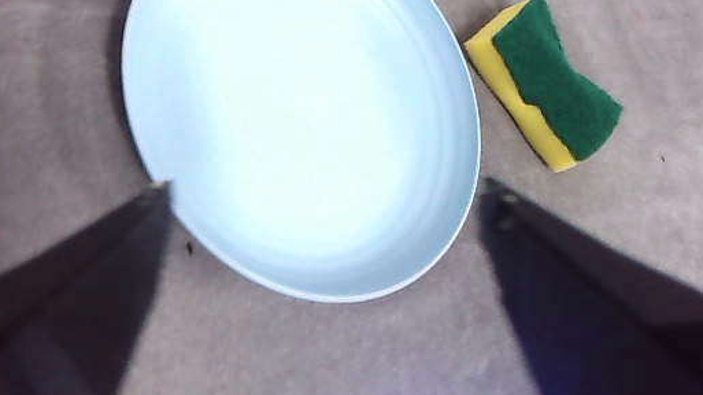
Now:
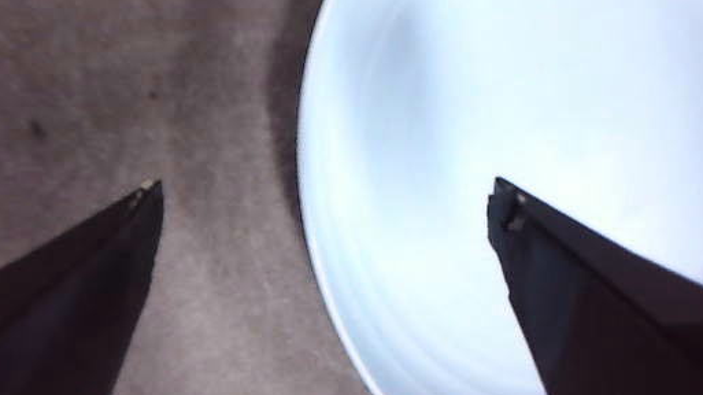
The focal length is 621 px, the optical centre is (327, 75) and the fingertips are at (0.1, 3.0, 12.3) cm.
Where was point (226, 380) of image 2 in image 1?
[68, 222]
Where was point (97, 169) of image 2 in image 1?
out of view
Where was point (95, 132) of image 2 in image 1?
out of view
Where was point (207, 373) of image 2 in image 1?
[55, 216]
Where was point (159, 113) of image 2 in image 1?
[30, 50]
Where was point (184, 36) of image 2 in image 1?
[50, 7]
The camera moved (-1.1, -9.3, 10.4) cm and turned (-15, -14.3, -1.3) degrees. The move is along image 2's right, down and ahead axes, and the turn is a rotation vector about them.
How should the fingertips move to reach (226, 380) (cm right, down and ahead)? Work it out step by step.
Same point in image 1: (68, 222)
Lens distortion: small
With the camera's turn undone = (68, 222) rotated by (15, 14.3, 1.3) degrees = (239, 48)
Disparity in y = 48 - 380 = -332 px
Pixels from centre = 48 - 75 = -27 px
Depth = (focal length * move down - pixels from centre * move ahead) / disparity = (621 * (-9.3) - (-27) * 10.4) / (-332) = (-5775.3 - (-280.8)) / (-332) = -5494.5 / (-332) = 16.5 cm
Right of the camera = (x - centre x) * depth / focal length = (226 - 327) * 16.5 / 621 = -2.7 cm
Down from the camera = (y - centre y) * depth / focal length = (380 - 75) * 16.5 / 621 = 8.1 cm
Offset = (right, down, depth) - fingertips = (-2.7, 8.1, 16.5) - (0.1, 3.0, 12.3) = (-2.8, 5.1, 4.2) cm
Between the fingers? no
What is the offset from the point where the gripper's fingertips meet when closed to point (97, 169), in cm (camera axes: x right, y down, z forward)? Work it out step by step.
Same point in image 1: out of view, so can't triangulate
Depth by eye ~ 16.0 cm
Right of the camera = (x - centre x) * depth / focal length = (97 - 327) * 16.0 / 621 = -5.9 cm
Down from the camera = (y - centre y) * depth / focal length = (169 - 75) * 16.0 / 621 = 2.4 cm
Offset = (right, down, depth) - fingertips = (-5.9, 2.4, 16.0) - (0.1, 3.0, 12.3) = (-6.0, -0.6, 3.7) cm
Between the fingers? no
